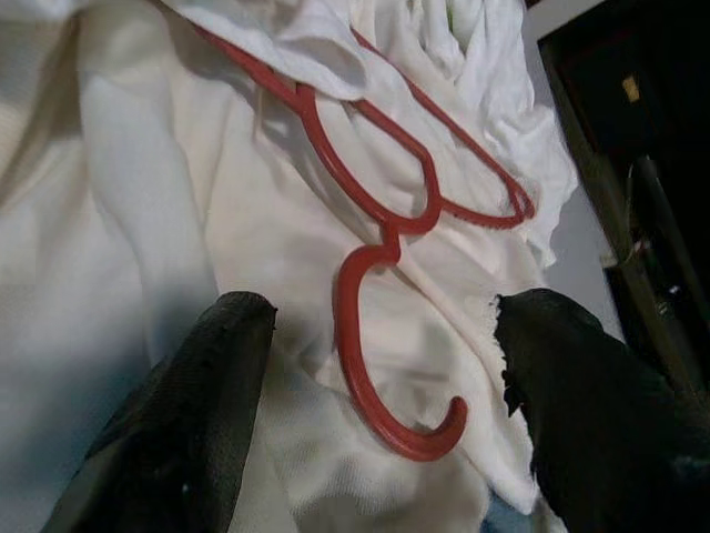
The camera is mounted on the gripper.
**Question:** Along the viewing direction, how far away is the surface at (589, 386), in centimeters? A rough figure will do. Digits only.
**Answer:** 7

**Question:** What's the straight distance from the surface at (249, 411) over to the surface at (474, 283), in centimeters? A rough figure will do. Digits only.
**Answer:** 15

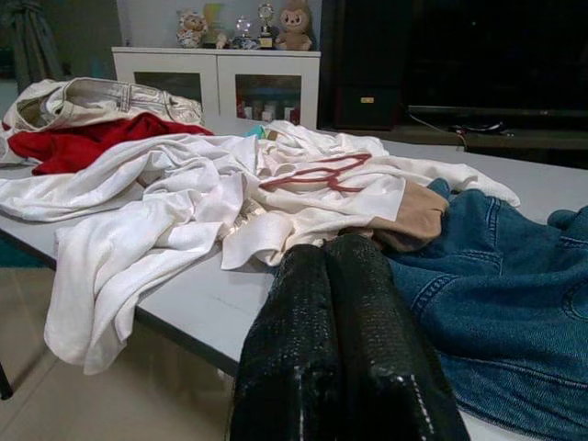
**Question:** Along the viewing direction, how far away is the surface at (208, 330), in centimeters? A rough figure will do. Digits only.
**Answer:** 28

**Question:** What's the straight distance from the surface at (446, 177) over to the surface at (217, 288), in centimeters? A rough figure will do. Digits only.
**Answer:** 37

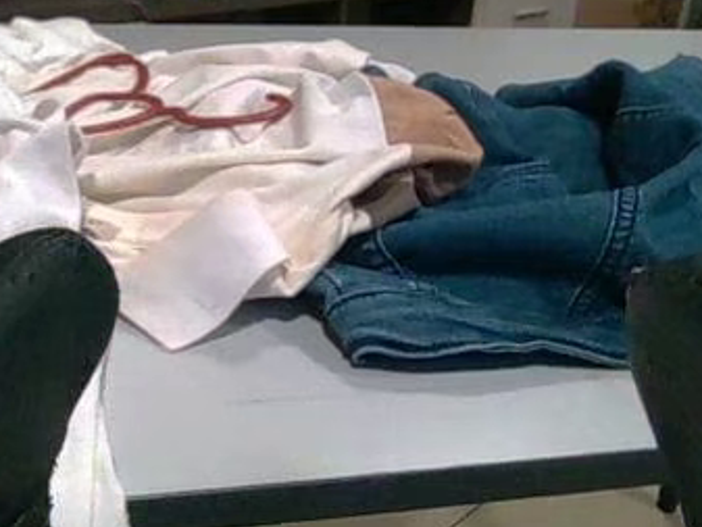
**Question:** Along the viewing direction, how far away is the surface at (40, 467), in centimeters? A rough figure will do. Digits only.
**Answer:** 8

**Question:** What's the straight distance from the surface at (209, 505) over to the surface at (46, 61), in centimeters? A rough figure will do. Digits only.
**Answer:** 50

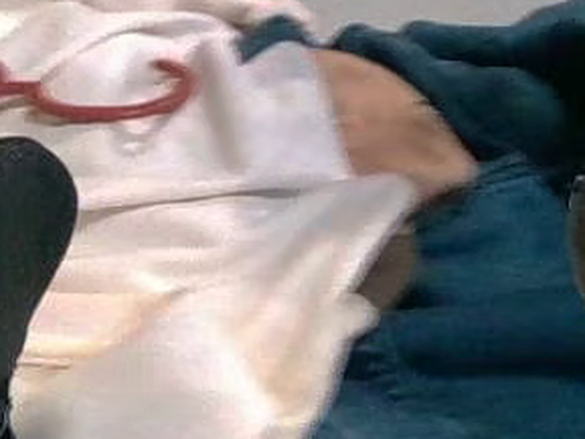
**Question:** Along the viewing direction, how far away is the surface at (561, 116), in centimeters? A rough figure will do. Digits only.
**Answer:** 41

**Question:** What's the straight distance from the surface at (322, 261) over to the surface at (203, 393), in centimeters? A rough figure will do. Digits only.
**Answer:** 6

